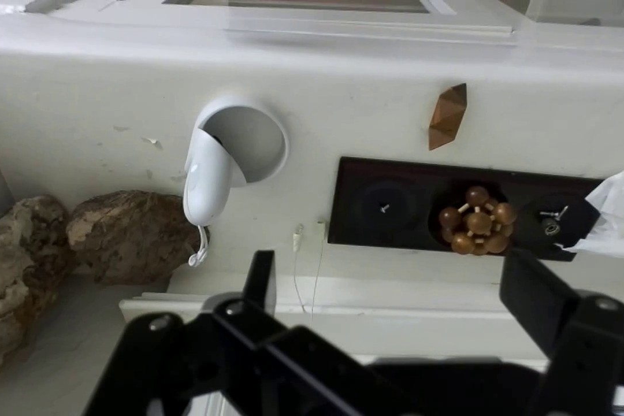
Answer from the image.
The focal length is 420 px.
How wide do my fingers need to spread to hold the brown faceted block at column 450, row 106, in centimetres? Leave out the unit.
2.6
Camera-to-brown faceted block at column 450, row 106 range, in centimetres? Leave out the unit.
39.2
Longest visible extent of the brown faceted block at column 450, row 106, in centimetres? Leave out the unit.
6.0
